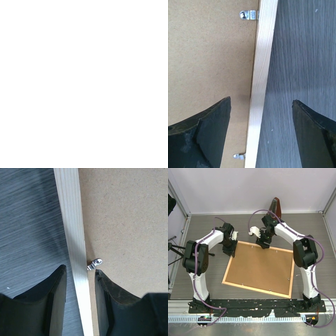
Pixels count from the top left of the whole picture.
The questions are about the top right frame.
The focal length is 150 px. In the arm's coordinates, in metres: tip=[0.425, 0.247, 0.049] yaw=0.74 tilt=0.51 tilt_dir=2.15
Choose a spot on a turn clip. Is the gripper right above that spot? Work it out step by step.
Turn clip: pixel (249, 14)
Spot straight below the gripper: (259, 93)
Error right in the picture ≈ -0.009 m
Error up in the picture ≈ 0.080 m
Picture right, in the arm's axes = (cos(yaw), sin(yaw)) = (cos(0.74), sin(0.74)) = (0.738, 0.674)
Picture up, in the arm's axes = (-sin(yaw), cos(yaw)) = (-0.674, 0.738)
Move = error right · picture right + error up · picture up = -0.009 · (0.738, 0.674) + 0.080 · (-0.674, 0.738) = (-0.061, 0.053) m
Goal = tip + move = (0.425, 0.247) + (-0.061, 0.053) = (0.364, 0.300) m
Distance to move = √((-0.061)² + 0.053²) = 0.081 m
Lined up (within 0.02 m)? 0.081 ≥ 0.02, so no
